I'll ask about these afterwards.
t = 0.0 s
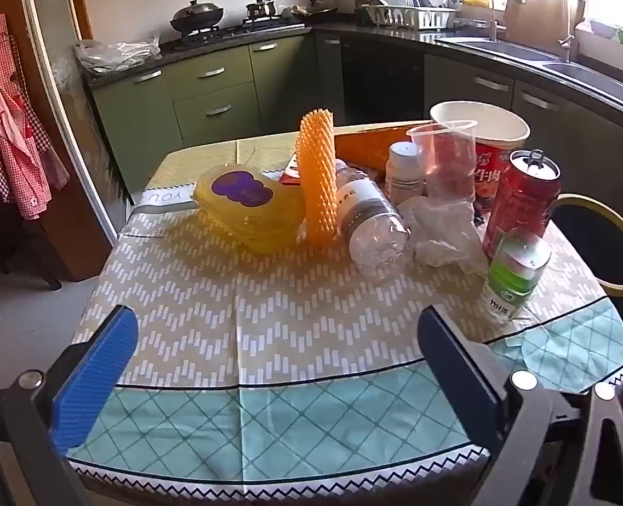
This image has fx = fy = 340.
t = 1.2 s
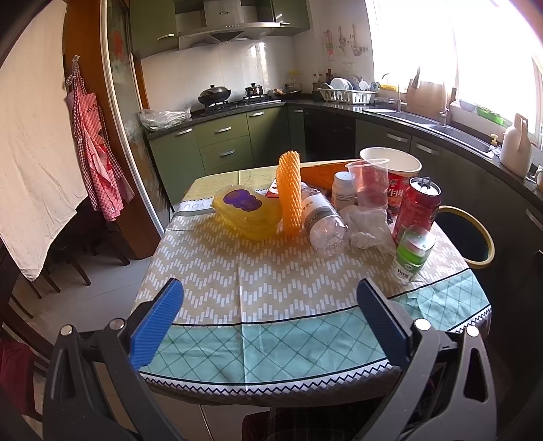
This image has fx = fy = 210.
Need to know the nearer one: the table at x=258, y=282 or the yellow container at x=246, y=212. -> The table.
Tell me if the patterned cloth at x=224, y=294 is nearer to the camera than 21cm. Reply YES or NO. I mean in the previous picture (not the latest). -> NO.
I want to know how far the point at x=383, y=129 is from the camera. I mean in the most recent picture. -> Roughly 87.0cm.
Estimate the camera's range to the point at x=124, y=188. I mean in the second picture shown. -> Roughly 102.3cm.
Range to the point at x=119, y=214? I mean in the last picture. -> Roughly 111.3cm.
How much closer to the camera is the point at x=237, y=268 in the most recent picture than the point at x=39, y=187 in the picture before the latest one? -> 57.6cm.
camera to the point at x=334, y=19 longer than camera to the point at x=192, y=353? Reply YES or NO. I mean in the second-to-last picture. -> YES.
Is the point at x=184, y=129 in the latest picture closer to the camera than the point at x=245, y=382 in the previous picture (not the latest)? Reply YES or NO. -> NO.
